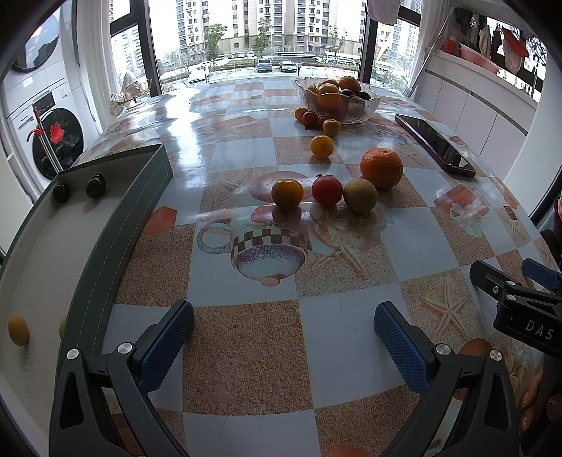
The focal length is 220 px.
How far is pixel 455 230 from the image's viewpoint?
0.492 feet

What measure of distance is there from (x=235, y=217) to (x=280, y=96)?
1.024 feet

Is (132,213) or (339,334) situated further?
(132,213)

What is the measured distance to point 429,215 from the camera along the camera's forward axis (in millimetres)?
160

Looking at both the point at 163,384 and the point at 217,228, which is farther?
the point at 217,228

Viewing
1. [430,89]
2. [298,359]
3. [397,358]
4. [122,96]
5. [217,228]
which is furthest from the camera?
[430,89]

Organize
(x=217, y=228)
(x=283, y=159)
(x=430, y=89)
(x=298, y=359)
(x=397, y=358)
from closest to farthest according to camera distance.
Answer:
(x=397, y=358)
(x=298, y=359)
(x=217, y=228)
(x=283, y=159)
(x=430, y=89)

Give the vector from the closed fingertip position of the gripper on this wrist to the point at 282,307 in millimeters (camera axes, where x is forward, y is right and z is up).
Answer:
(-15, 0, -2)

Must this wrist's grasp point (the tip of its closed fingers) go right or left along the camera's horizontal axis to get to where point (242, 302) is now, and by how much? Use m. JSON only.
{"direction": "left", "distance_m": 0.022}

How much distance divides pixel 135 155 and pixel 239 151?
0.111 meters

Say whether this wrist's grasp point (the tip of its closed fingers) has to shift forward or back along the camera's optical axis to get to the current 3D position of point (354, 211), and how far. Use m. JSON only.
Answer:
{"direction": "forward", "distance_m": 0.024}

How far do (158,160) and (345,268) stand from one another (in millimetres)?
174

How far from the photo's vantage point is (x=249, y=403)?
0.083m

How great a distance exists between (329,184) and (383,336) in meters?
0.107

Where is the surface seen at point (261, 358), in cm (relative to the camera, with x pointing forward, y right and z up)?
(9.8, -1.1, -5.9)

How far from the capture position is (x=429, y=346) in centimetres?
6.3

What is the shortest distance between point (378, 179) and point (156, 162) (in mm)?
191

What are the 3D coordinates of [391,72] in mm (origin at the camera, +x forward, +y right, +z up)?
(1391, 1026, 1577)

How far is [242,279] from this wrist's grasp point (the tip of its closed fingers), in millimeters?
27

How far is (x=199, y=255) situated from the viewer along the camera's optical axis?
0.444 ft

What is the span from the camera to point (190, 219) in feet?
0.507

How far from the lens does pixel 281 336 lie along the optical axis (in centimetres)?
10.5

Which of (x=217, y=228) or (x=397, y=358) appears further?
(x=217, y=228)

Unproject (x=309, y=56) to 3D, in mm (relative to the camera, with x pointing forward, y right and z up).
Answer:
(2055, 348, 2387)

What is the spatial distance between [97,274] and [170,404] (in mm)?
84

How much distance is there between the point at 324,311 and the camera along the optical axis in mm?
114

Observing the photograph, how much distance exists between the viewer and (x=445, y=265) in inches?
5.11
